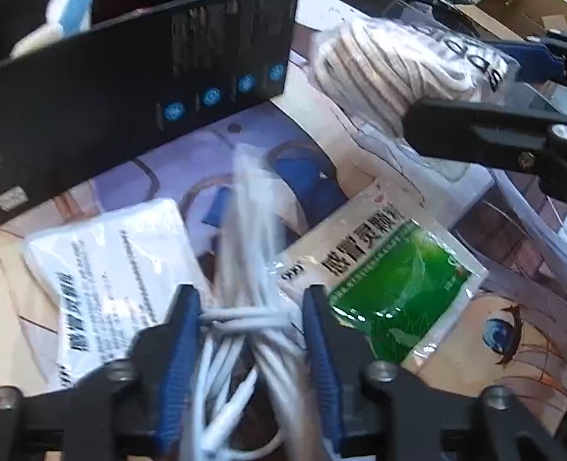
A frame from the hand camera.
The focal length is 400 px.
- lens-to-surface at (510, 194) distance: 20.6 cm.
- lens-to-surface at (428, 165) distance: 20.8 cm.
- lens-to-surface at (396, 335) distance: 14.8 cm.
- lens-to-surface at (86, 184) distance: 16.8 cm.
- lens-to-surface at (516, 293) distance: 16.8 cm.
